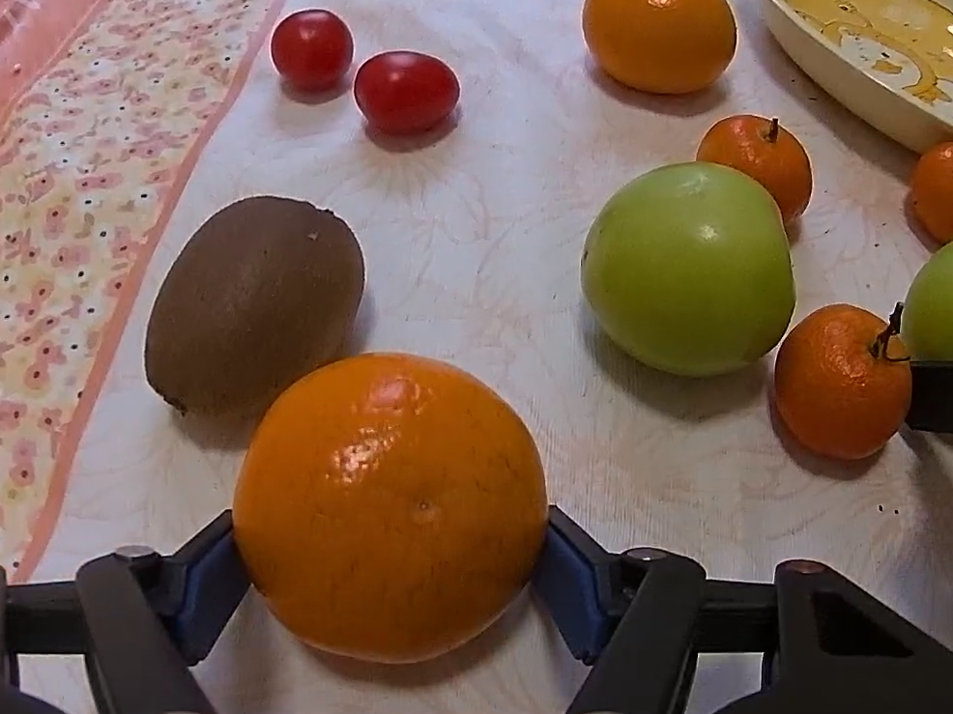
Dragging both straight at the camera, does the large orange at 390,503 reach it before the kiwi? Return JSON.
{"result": "yes"}
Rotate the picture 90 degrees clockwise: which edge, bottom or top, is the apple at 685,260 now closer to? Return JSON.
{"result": "bottom"}
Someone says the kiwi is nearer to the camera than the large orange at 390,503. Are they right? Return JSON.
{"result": "no"}
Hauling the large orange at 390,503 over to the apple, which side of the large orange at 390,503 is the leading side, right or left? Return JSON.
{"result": "right"}
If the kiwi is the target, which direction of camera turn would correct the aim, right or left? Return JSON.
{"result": "left"}
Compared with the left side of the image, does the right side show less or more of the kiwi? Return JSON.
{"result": "less"}
